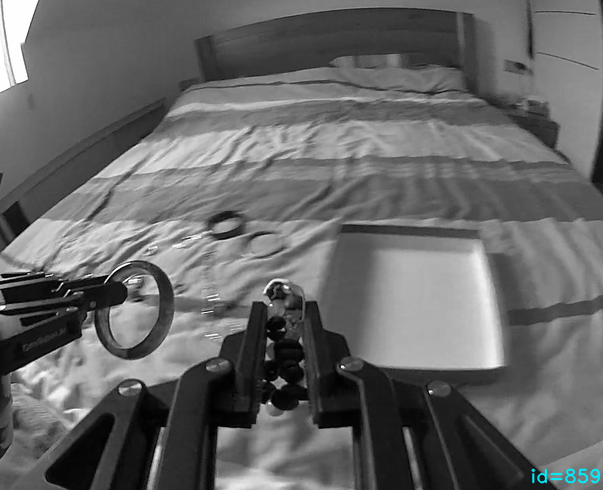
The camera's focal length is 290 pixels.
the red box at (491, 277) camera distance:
28.5 cm
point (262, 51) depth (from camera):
155.3 cm
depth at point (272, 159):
70.8 cm
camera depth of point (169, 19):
147.0 cm
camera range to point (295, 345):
11.0 cm
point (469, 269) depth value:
34.3 cm
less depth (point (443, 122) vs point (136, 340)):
Point (136, 340)
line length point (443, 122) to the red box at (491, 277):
74.3 cm
